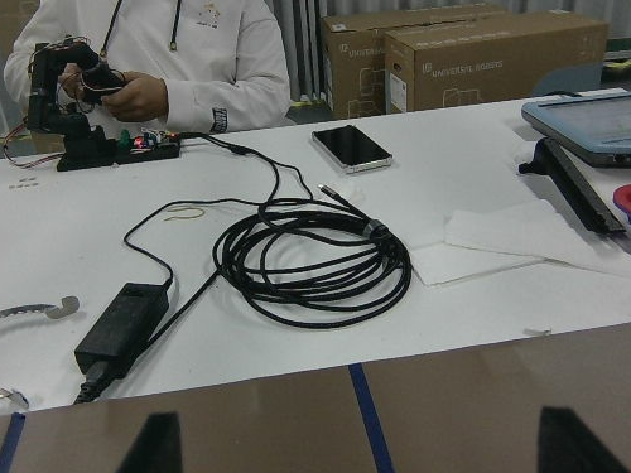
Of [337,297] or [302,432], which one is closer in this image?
[302,432]

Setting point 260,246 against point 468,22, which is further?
point 468,22

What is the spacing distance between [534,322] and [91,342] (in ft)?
1.369

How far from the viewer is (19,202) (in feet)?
2.826

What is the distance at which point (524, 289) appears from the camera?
610 millimetres

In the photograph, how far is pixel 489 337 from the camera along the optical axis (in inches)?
21.89

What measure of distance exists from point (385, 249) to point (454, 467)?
13.27 inches

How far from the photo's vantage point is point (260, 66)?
130.8 cm

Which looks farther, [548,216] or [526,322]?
[548,216]

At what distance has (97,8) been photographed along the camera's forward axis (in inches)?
49.01

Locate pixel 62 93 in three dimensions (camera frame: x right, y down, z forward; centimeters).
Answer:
(-44.6, -25.2, 102.4)

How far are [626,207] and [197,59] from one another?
3.001ft

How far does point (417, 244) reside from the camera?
691mm

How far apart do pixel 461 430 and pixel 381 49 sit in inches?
103.27

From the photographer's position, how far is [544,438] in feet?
0.471

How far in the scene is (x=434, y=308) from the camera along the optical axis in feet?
1.954

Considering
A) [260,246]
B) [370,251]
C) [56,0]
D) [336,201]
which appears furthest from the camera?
[56,0]

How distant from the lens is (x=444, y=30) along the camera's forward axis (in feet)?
8.594

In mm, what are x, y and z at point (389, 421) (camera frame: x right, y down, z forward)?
(48, 120, 387)

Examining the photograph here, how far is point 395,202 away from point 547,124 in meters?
0.304

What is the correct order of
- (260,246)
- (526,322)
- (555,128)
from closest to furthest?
(526,322) → (260,246) → (555,128)

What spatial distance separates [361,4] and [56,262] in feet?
9.086

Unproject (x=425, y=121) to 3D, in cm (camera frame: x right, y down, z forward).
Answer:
(19.3, -20.0, 101.7)
